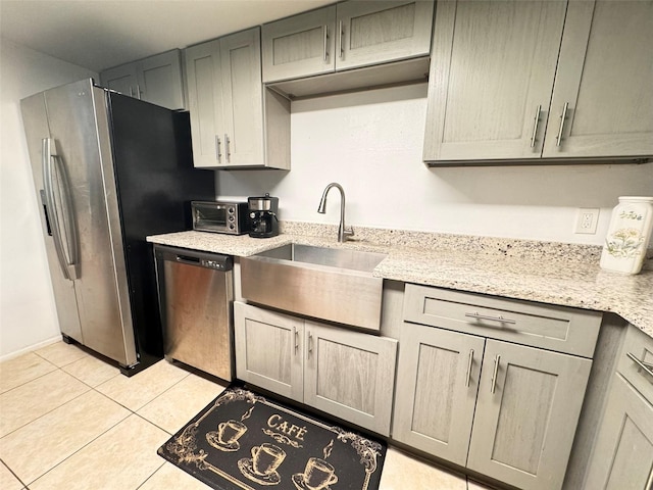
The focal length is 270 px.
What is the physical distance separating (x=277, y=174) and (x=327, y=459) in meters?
1.79

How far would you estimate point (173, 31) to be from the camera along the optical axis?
1658mm

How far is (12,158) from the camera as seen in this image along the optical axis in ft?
6.16

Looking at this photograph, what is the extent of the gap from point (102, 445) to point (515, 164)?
8.23ft

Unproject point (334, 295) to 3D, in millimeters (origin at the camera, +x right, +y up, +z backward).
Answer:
(35, -232, -1235)

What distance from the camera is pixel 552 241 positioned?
4.62 ft

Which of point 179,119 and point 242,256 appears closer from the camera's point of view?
point 242,256

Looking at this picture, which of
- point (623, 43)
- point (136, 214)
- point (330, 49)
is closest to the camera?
point (623, 43)

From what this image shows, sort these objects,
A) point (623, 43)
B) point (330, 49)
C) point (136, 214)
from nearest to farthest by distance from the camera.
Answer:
1. point (623, 43)
2. point (330, 49)
3. point (136, 214)

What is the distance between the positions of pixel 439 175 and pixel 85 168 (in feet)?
6.86

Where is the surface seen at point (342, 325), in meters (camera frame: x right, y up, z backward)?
(0.08, -0.39, -1.30)

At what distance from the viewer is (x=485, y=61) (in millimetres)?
1153

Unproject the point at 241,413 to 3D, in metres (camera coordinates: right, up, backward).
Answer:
(-0.48, -0.95, -1.51)

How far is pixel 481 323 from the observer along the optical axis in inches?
40.5

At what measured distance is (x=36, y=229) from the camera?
2037mm

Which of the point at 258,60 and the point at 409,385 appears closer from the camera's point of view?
the point at 409,385

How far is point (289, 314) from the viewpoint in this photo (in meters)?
1.41

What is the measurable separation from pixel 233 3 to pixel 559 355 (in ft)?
7.02

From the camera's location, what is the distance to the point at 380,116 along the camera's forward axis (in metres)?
1.68

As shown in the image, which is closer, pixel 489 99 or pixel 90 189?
pixel 489 99

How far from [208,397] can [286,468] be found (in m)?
0.68

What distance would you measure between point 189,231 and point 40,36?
1.54 m

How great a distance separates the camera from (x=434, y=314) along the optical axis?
3.58ft
